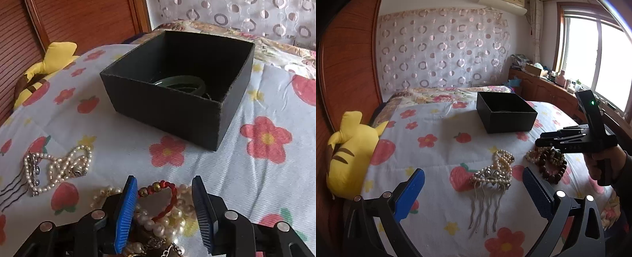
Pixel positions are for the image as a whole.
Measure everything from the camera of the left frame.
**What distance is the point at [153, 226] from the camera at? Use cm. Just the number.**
10.1

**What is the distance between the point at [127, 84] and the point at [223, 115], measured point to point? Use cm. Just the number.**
8.6

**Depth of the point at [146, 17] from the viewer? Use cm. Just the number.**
196.1

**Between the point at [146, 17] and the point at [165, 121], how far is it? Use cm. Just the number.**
229.3

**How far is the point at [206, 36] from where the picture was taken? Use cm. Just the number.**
19.8

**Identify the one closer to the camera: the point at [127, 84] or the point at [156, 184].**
point at [156, 184]

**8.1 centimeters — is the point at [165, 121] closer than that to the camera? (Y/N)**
N

